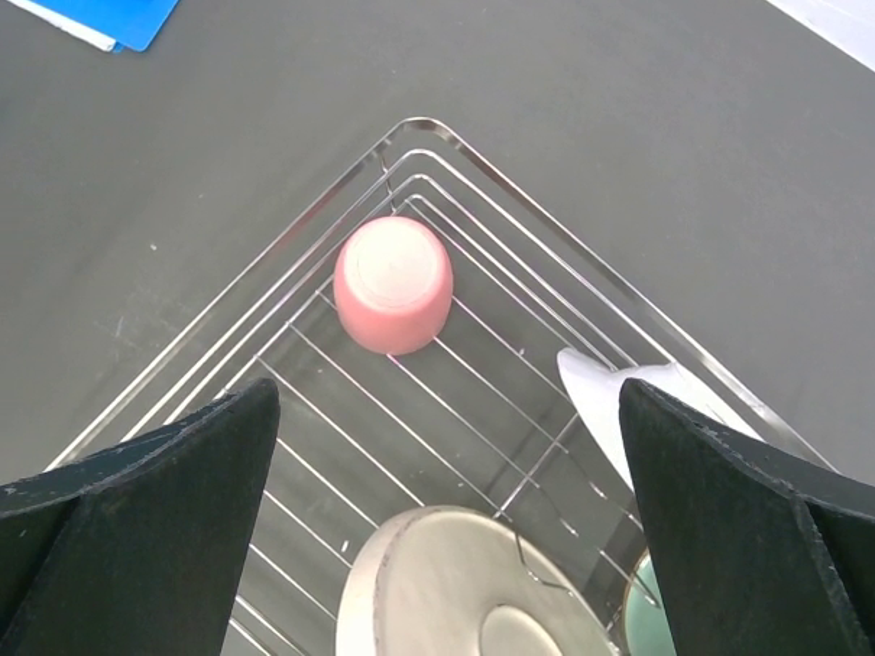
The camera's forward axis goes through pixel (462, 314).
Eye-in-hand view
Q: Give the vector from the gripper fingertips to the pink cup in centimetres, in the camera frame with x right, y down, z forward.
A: [-3.1, -4.1, 13.9]
